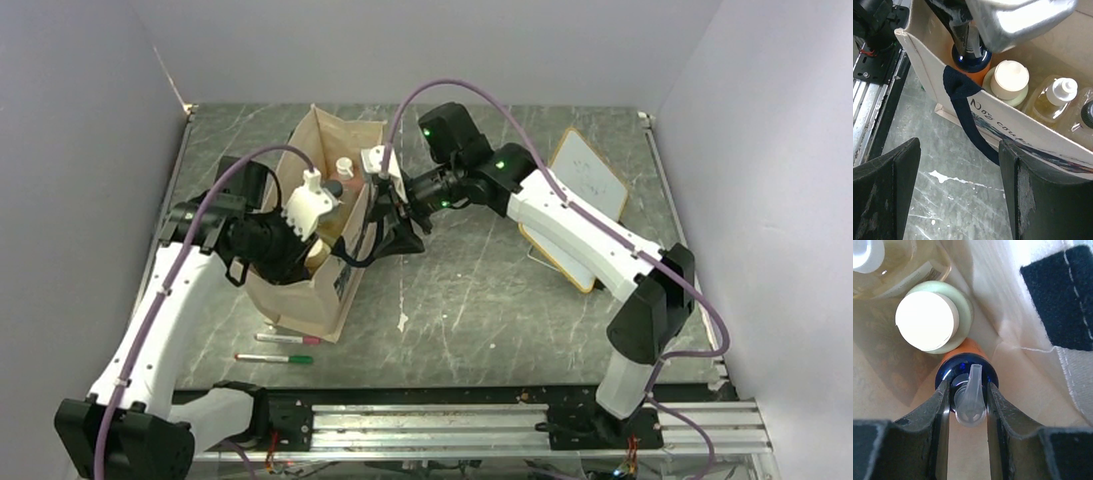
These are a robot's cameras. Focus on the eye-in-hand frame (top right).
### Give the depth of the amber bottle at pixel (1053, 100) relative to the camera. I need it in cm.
Approximately 24.6 centimetres.

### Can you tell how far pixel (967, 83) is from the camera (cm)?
15.8 centimetres, roughly.

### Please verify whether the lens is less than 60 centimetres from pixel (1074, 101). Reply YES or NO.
YES

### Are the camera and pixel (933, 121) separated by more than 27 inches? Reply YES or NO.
NO

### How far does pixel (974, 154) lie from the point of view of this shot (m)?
The depth is 0.393 metres.

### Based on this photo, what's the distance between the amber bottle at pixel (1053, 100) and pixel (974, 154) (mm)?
The distance is about 199 millimetres.

